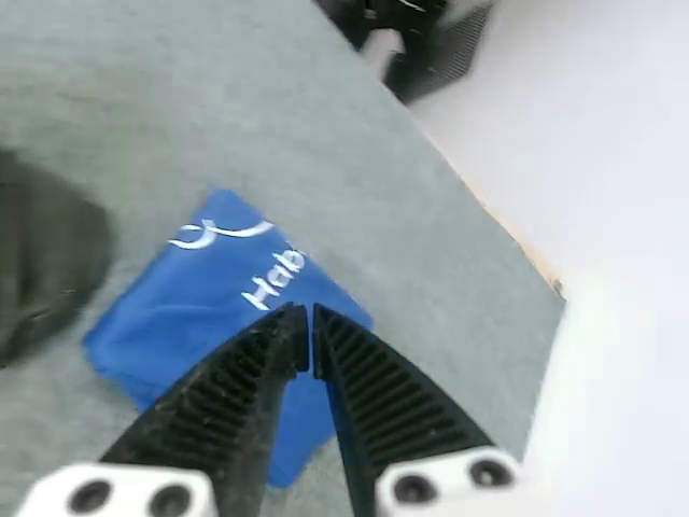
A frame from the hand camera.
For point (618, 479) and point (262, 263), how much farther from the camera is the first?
0.099 m.
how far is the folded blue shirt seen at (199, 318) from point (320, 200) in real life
0.141 m.
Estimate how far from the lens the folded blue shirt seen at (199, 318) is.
0.294 m.
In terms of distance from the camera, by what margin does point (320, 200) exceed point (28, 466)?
0.134 m.
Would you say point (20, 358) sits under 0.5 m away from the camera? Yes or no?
Yes.
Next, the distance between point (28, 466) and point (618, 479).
0.453 m.
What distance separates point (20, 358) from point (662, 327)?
0.535 m.
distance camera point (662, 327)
0.481 m.
